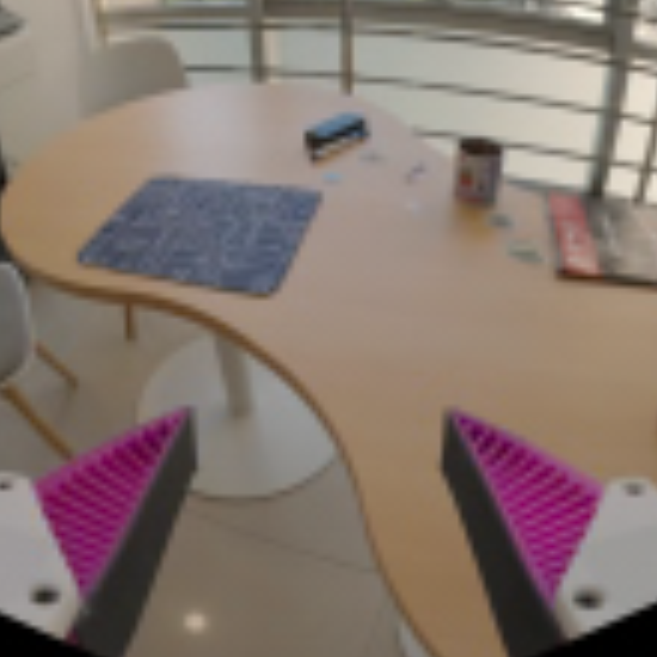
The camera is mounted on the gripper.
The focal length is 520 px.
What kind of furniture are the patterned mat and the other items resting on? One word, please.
Table
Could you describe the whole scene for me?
A curved, light wood-coloured table stands on a pale, shiny floor next to a railing, with light-coloured chairs nearby. On it are a dark blue patterned mat, a small dark and blue object, a cylindrical object with a dark top, some small scraps and something flat with a red edge. Two magenta, ribbed gripper fingers reach in from the bottom of the view.
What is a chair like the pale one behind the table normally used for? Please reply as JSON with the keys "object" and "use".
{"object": "chair", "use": "sitting on"}
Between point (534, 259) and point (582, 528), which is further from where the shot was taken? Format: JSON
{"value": "point (534, 259)"}
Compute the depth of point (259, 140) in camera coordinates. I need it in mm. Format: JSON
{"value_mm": 941}
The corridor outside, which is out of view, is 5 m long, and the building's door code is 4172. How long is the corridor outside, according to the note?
5 m long
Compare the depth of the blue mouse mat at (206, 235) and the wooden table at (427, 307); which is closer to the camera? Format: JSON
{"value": "wooden table"}
